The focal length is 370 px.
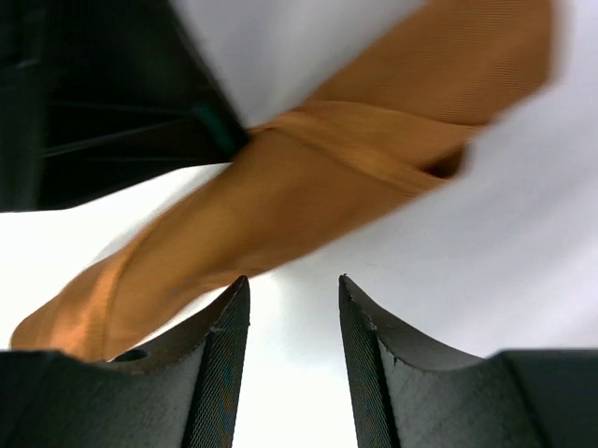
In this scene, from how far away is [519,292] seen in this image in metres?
0.169

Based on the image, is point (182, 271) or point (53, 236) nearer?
point (182, 271)

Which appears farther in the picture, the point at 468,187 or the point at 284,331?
the point at 284,331

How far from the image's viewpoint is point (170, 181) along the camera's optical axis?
169 mm

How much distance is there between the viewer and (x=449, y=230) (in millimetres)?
163

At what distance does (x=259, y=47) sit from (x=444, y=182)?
0.091m

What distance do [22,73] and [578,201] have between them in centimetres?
19.1

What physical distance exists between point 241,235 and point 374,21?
97 mm

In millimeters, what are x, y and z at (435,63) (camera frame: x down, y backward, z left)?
(-51, -114, -44)

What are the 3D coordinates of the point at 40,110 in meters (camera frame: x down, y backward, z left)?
(-0.024, -0.075, 0.053)

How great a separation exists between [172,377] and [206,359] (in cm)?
1.9

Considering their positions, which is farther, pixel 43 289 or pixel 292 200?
pixel 43 289

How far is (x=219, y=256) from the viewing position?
0.468ft

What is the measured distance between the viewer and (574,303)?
0.553 ft

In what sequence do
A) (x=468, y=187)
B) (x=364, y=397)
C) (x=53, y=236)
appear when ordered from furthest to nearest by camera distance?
1. (x=53, y=236)
2. (x=468, y=187)
3. (x=364, y=397)

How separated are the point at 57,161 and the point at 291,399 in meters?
0.168

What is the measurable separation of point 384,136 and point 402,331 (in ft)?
0.210

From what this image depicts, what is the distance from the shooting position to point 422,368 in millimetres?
59

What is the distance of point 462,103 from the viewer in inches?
4.66

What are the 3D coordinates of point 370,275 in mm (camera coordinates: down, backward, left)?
(24, -174, -35)

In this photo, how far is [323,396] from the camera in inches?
7.92

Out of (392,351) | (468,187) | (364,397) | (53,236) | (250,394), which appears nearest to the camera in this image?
(392,351)

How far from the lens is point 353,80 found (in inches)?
4.88
